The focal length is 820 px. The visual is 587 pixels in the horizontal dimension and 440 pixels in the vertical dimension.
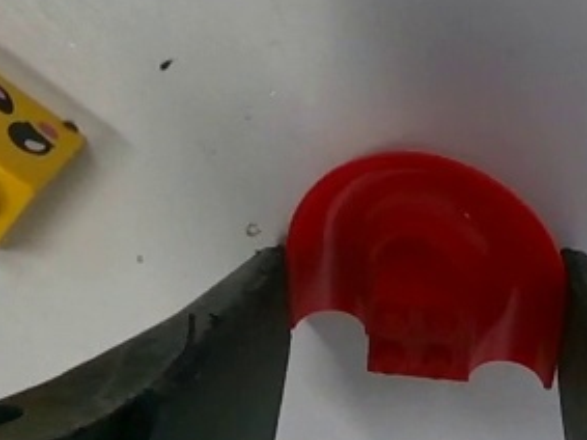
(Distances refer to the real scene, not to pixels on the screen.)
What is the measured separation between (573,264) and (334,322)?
4.9 cm

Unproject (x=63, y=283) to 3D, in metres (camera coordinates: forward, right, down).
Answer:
(0.165, -0.042, 0.012)

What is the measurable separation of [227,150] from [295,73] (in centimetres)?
1.9

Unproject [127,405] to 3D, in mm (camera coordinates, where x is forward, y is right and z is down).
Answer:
(85, -16, 18)

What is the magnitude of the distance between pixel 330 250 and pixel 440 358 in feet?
0.086

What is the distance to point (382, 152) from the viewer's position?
0.138 metres

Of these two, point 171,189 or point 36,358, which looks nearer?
point 171,189

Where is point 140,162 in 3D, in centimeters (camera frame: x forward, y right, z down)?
(14.8, -2.6, -1.0)

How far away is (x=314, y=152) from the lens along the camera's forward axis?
0.141 metres

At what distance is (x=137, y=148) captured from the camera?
0.147 meters

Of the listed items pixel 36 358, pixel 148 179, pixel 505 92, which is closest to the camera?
pixel 505 92

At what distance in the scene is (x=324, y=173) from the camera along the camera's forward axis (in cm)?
14.2

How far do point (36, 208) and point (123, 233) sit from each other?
0.016 metres

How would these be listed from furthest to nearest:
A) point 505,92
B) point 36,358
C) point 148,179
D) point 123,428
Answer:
1. point 36,358
2. point 148,179
3. point 505,92
4. point 123,428

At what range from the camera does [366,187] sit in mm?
136

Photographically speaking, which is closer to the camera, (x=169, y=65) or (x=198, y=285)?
(x=169, y=65)

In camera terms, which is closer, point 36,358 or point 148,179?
point 148,179

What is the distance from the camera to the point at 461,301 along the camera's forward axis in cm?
13.3

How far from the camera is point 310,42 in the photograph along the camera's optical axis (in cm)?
13.1

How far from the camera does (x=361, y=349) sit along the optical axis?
161 millimetres

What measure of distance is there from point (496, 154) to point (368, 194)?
2.3cm

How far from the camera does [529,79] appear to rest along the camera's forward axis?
12.7 cm

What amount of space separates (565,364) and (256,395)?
4.9 cm
